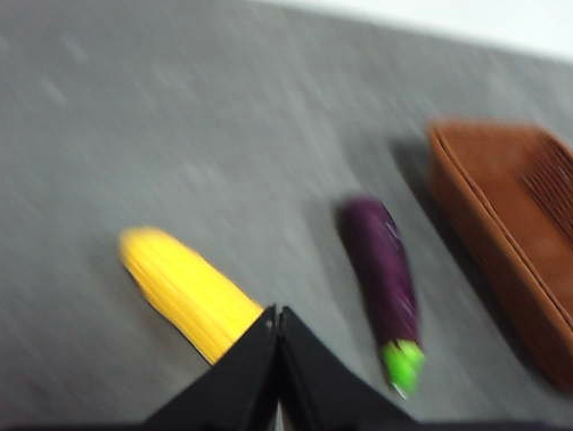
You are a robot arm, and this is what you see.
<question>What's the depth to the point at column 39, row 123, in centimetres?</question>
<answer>around 40.4 centimetres</answer>
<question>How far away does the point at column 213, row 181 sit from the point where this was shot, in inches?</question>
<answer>around 17.0 inches</answer>
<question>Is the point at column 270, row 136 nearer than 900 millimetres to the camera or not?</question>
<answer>yes</answer>
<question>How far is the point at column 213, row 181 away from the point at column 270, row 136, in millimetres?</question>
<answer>around 96 millimetres</answer>
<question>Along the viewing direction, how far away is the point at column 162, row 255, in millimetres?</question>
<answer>around 327 millimetres</answer>
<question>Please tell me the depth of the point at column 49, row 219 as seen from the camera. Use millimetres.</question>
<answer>around 351 millimetres</answer>
